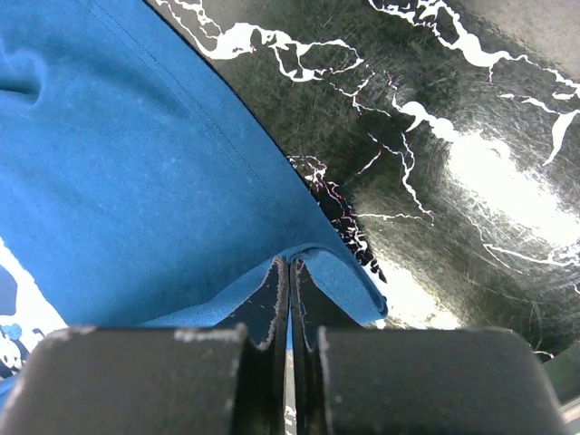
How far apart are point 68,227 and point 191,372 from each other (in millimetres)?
293

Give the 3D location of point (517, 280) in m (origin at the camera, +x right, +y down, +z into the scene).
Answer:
(0.112, 0.030, 0.176)

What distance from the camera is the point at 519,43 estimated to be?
145 mm

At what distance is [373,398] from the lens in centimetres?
3.0

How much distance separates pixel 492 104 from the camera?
0.509 feet

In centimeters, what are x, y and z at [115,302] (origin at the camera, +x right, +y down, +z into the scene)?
(-14.3, 6.5, 28.2)

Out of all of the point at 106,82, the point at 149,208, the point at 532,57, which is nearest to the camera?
the point at 532,57

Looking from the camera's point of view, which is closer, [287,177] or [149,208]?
[287,177]

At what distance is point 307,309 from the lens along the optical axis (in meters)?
0.09

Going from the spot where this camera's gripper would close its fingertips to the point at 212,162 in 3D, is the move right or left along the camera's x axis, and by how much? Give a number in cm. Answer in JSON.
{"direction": "left", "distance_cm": 4.7}

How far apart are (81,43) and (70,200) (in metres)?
0.11

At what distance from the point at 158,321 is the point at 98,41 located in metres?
0.19

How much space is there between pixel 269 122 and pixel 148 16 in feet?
0.30

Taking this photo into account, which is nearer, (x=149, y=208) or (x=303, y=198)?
(x=303, y=198)

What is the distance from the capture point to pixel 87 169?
0.25 m

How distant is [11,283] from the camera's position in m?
0.32

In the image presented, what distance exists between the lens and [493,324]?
18.7cm

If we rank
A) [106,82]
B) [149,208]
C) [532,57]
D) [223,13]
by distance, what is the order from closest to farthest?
[532,57]
[223,13]
[106,82]
[149,208]

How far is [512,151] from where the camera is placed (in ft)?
0.52

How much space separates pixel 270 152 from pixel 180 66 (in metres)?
0.07

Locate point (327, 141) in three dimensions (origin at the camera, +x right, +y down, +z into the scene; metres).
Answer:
(0.018, -0.041, 0.185)

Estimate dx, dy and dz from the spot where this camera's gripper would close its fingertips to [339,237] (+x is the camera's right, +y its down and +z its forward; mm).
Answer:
(27, -10, 51)

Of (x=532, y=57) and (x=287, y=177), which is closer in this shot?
(x=532, y=57)

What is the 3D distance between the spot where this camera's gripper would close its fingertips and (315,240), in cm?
5.9

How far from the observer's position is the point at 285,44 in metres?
0.18

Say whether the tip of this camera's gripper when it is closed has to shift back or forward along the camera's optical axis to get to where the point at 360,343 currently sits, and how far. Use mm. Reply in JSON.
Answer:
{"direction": "back", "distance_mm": 116}

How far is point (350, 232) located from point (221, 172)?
84 millimetres
